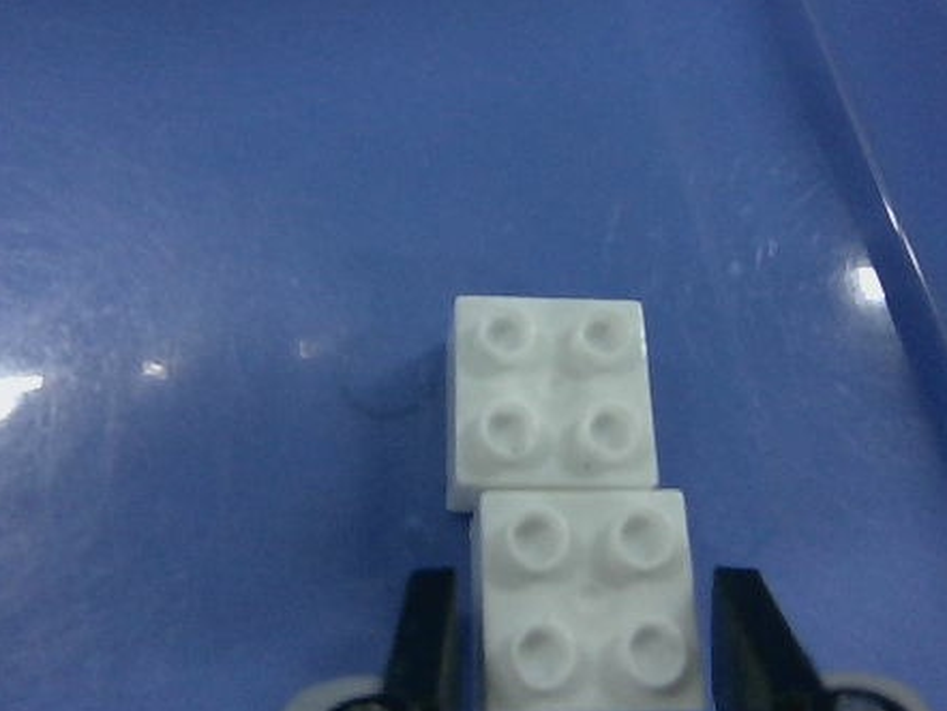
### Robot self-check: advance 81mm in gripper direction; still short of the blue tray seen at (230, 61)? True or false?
false

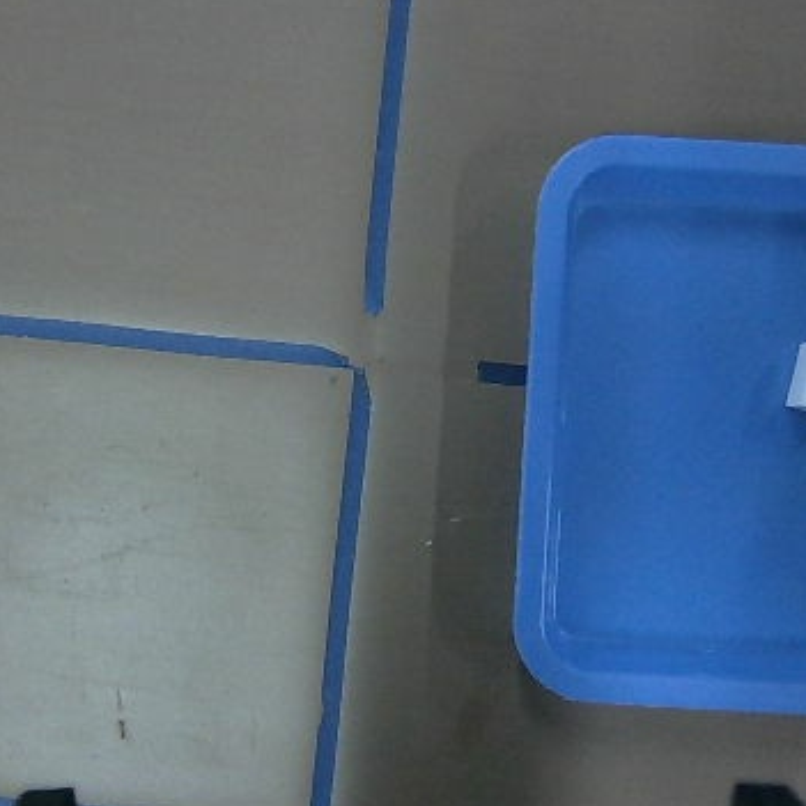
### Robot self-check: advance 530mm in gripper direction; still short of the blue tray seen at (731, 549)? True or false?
false

